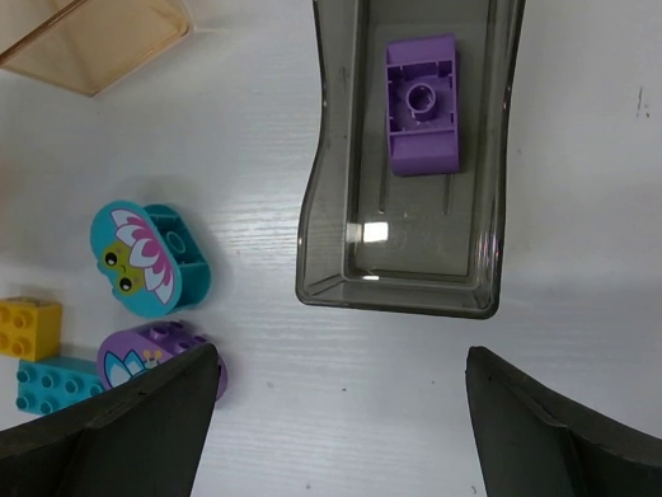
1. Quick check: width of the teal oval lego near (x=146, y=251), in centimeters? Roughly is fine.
around 5 cm
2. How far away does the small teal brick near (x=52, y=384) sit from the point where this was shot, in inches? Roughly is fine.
around 11 in
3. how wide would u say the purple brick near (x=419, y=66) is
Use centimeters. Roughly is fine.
around 3 cm
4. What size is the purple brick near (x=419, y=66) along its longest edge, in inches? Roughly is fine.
around 2 in
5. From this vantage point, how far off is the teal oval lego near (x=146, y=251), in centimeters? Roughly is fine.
around 25 cm
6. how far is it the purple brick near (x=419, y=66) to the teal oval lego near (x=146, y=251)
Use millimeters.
around 158 mm
